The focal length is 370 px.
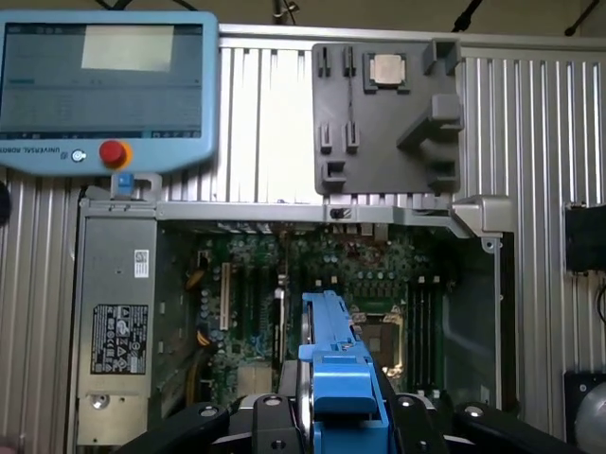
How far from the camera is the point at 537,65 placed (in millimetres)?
550

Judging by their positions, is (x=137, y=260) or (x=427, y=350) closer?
(x=137, y=260)

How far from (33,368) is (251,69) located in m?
0.515

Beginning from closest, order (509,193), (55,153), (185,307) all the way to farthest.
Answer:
(185,307) → (55,153) → (509,193)

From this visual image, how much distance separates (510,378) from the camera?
34.7 centimetres

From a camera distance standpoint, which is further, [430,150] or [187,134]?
[430,150]

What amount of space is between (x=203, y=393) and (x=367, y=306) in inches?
9.49

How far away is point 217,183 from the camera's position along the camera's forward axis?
0.521 metres

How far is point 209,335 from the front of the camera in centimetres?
48.4

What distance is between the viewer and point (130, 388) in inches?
13.40

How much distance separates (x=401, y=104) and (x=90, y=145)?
424 mm

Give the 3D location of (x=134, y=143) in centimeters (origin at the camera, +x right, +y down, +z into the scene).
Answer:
(-21.6, -11.4, 47.8)

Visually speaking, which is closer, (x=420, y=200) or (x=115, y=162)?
(x=115, y=162)

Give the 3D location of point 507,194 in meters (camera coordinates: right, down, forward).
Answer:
(0.296, -0.054, 0.535)

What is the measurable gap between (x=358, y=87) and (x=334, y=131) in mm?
74

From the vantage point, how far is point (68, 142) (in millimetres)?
477

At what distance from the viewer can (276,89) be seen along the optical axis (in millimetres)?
534

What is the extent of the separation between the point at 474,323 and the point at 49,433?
0.568m

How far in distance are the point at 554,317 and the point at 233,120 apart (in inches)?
21.10

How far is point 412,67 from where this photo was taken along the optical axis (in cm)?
53.5

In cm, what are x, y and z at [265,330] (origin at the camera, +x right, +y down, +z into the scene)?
(-4.9, 13.1, 49.3)

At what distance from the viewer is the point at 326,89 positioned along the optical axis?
529 millimetres

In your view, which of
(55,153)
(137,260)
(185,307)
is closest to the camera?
(137,260)
